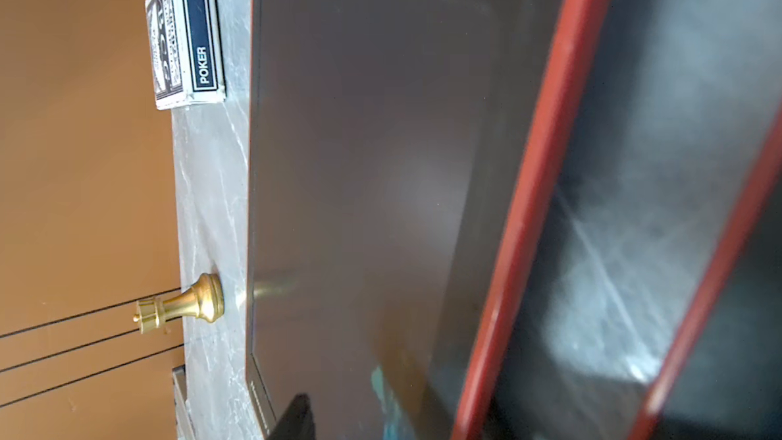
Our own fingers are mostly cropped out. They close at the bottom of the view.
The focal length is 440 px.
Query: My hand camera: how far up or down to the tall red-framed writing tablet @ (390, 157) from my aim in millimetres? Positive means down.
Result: -44
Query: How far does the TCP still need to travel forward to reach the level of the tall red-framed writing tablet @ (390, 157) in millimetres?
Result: 29
